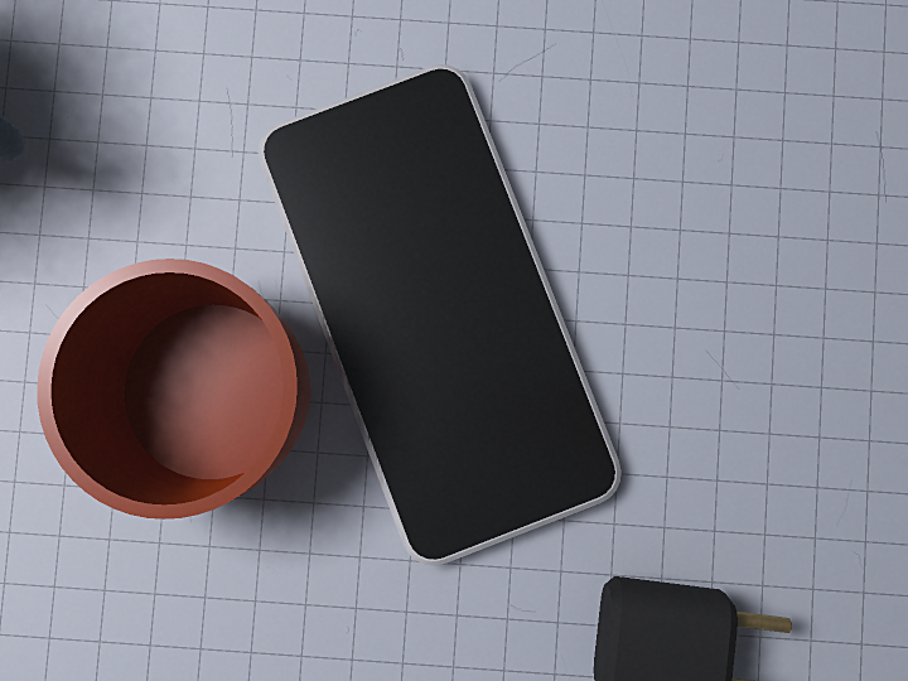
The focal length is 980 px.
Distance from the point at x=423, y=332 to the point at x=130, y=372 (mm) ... 91
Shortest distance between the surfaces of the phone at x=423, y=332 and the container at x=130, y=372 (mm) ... 8
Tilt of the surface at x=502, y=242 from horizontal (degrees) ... 0
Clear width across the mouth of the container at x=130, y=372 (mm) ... 60
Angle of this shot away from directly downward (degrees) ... 4
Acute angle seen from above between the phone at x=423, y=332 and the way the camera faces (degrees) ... 19
